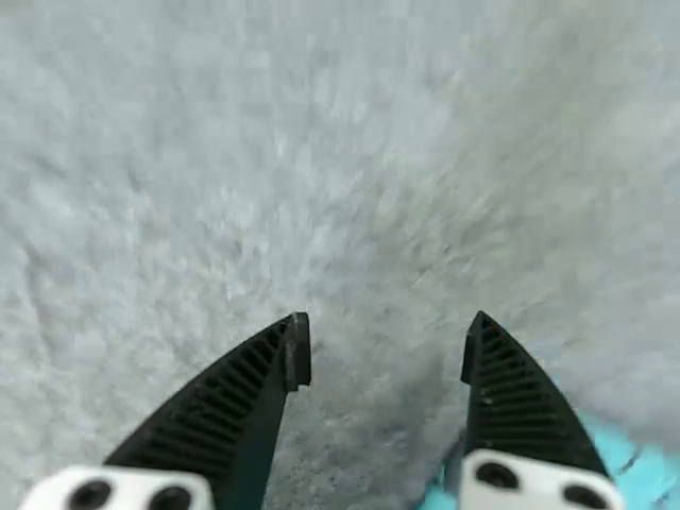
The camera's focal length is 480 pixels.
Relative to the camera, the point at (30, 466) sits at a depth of 16 centimeters.
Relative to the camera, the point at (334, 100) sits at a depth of 16 centimeters.
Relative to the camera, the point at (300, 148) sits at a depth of 16 centimeters.
